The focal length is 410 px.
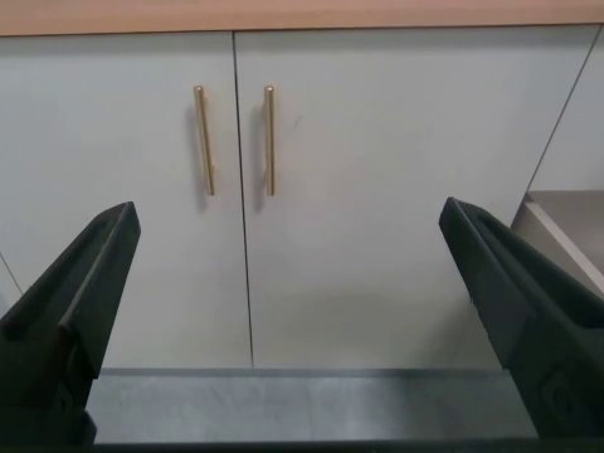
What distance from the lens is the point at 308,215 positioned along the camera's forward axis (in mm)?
606

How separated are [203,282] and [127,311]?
16.1 cm

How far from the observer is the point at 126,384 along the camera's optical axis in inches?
35.15

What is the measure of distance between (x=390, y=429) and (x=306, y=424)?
175mm

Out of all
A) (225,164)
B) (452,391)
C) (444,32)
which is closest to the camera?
(444,32)

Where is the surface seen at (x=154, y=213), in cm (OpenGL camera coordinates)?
(-22.0, 1.9, -58.2)

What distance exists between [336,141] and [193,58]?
0.202 meters

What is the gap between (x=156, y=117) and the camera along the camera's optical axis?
0.495 meters

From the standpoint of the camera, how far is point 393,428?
2.840 ft

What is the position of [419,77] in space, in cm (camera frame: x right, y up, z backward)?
(13.4, 17.4, -49.4)

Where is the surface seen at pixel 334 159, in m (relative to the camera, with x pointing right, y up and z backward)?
(0.039, 0.089, -0.552)

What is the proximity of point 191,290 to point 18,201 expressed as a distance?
29.7 centimetres

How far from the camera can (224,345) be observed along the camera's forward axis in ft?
2.574

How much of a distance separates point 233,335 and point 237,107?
446 millimetres

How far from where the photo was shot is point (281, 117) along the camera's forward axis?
0.510m

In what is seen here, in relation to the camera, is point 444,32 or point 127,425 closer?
point 444,32

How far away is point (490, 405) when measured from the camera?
3.021ft

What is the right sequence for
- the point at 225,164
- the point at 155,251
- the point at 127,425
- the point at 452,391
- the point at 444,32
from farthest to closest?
1. the point at 452,391
2. the point at 127,425
3. the point at 155,251
4. the point at 225,164
5. the point at 444,32

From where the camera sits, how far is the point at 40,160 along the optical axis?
517 mm

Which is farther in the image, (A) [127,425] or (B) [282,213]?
(A) [127,425]

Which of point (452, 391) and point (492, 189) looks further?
point (452, 391)

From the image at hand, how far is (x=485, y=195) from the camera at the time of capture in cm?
60.7

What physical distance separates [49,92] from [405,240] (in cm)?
53.1
